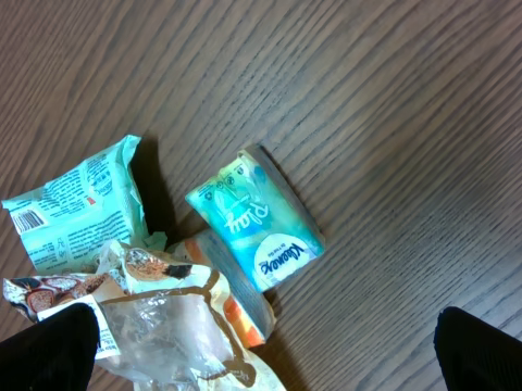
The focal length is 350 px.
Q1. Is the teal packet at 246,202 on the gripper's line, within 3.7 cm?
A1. Yes

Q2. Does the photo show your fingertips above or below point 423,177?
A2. Below

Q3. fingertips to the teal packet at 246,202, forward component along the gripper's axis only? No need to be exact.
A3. 0.11 m

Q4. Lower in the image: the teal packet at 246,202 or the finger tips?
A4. The finger tips

